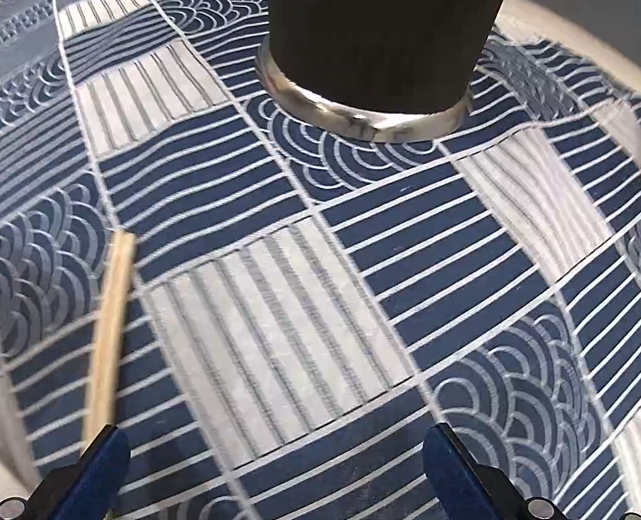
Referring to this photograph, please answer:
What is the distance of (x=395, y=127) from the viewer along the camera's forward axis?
0.168m

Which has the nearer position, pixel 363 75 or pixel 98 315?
pixel 98 315

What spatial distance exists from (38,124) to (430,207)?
0.699 ft

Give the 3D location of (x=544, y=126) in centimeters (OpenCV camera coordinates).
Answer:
(13.3, -8.3, 19.2)

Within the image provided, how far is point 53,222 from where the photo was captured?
5.68 inches

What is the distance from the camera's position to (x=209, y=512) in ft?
0.343

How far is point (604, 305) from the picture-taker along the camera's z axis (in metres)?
0.149

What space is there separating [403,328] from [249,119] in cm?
11.5

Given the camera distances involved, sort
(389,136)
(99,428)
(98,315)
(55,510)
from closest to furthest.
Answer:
(55,510), (99,428), (98,315), (389,136)

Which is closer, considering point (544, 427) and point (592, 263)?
point (544, 427)

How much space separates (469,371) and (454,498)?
0.184 feet

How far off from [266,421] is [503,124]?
7.38 inches

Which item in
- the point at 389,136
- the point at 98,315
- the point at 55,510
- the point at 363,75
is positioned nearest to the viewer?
the point at 55,510

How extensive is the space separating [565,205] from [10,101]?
1.096 ft

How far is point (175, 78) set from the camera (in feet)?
0.604

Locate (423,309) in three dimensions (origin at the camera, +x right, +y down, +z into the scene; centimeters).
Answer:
(3.8, 1.7, 14.0)

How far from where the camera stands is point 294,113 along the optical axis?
0.174m

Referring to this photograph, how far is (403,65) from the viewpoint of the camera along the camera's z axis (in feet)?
0.465

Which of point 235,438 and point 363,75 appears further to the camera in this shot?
point 363,75

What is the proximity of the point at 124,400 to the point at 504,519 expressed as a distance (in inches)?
4.85

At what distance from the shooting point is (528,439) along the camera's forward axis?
0.122 metres

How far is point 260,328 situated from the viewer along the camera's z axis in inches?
5.20

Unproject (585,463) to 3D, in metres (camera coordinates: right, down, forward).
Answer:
(0.117, 0.078, 0.119)
